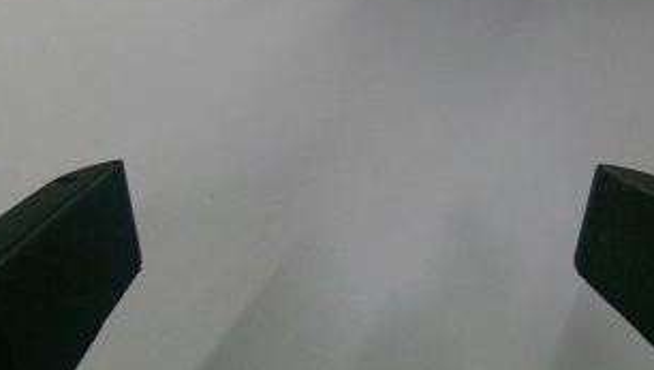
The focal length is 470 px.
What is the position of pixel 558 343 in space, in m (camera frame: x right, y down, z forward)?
(0.060, 0.041, 0.120)

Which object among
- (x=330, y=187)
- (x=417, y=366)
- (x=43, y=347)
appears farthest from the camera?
(x=330, y=187)

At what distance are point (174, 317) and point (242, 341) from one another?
2.2 centimetres

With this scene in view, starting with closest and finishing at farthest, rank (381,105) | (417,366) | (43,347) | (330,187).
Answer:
(43,347)
(417,366)
(330,187)
(381,105)

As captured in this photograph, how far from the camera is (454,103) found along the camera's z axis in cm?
17.3

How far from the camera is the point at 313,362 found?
12.1 cm

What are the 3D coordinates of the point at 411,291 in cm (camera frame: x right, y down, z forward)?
(2.4, 3.0, 13.1)

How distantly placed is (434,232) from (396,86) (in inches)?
2.59

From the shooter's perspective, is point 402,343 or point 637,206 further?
point 402,343

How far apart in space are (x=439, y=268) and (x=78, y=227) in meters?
0.10

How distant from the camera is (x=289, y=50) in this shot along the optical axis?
0.652 ft

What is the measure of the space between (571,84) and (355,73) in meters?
0.08

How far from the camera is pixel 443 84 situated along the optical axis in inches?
7.07

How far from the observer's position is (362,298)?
13.1 cm

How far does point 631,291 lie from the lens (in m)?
0.08

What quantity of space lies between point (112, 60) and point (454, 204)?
159 millimetres

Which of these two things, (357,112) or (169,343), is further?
(357,112)

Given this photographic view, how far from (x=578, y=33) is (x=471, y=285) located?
0.415 feet

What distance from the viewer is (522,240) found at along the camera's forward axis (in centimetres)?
13.8

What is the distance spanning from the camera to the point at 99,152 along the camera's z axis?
0.564 ft

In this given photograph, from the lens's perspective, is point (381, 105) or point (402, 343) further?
point (381, 105)

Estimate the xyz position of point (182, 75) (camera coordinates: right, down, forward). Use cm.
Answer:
(-6.0, -4.6, 19.4)

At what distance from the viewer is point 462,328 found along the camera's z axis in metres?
0.12
